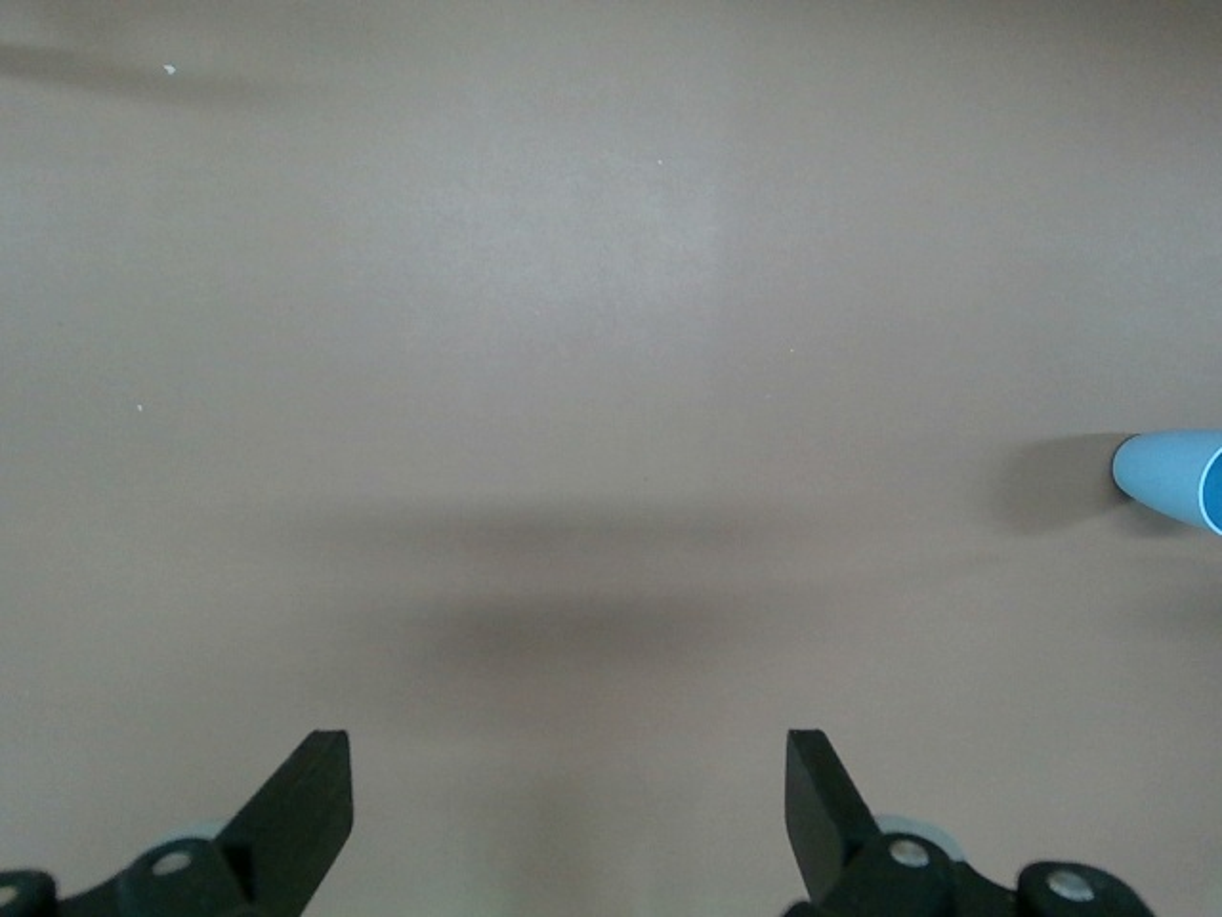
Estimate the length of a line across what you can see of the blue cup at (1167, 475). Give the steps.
Real span ≈ 6.4 cm
Edge pixels: (1167, 432), (1167, 514)
Apparent span = 514 - 432 = 82 px
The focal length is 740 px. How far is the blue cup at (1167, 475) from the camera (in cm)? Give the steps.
Depth = focal length · real span / apparent span = 740 · 6.4 / 82 = 57.8 cm
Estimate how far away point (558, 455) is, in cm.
58.6
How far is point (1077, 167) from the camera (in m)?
0.57
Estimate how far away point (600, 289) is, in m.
0.56
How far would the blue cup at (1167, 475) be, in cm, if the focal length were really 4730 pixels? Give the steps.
Depth = focal length · real span / apparent span = 4730 · 6.4 / 82 = 369.2 cm
